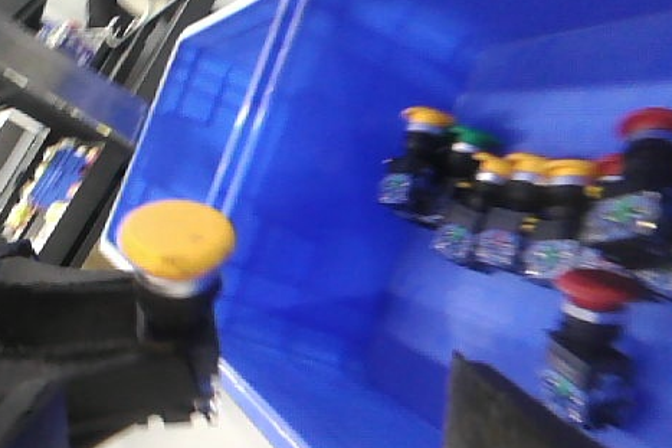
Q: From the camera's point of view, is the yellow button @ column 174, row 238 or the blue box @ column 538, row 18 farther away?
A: the blue box
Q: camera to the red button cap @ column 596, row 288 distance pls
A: approximately 34.2 cm
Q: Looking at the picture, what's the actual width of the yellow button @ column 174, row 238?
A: approximately 3.7 cm
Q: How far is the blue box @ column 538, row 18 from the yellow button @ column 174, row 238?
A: approximately 38.9 cm
